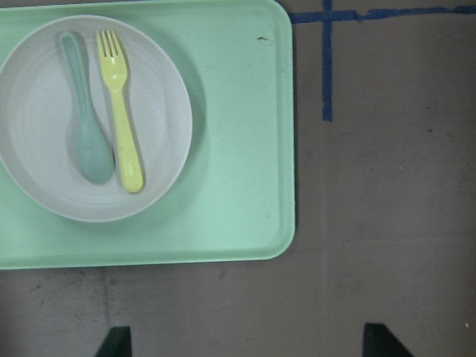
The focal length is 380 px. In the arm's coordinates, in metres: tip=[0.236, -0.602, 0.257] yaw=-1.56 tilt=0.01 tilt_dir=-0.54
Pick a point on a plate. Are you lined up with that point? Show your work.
Plate: pixel (33, 110)
Spot straight below the gripper: (228, 228)
Offset right in the image: about -0.198 m
Offset up in the image: about 0.130 m
Image right, in the arm's axes = (cos(yaw), sin(yaw)) = (cos(-1.56), sin(-1.56)) = (0.011, -1.000)
Image up, in the arm's axes = (-sin(yaw), cos(yaw)) = (1.000, 0.011)
Move = offset right * image right + offset up * image up = -0.198 * (0.011, -1.000) + 0.130 * (1.000, 0.011) = (0.128, 0.199) m
New position = tip + move = (0.236, -0.602) + (0.128, 0.199) = (0.364, -0.403) m
Length of the move = sqrt(0.128^2 + 0.199^2) = 0.237 m
Lined up (within 0.02 m)? 0.237 >= 0.02, so no
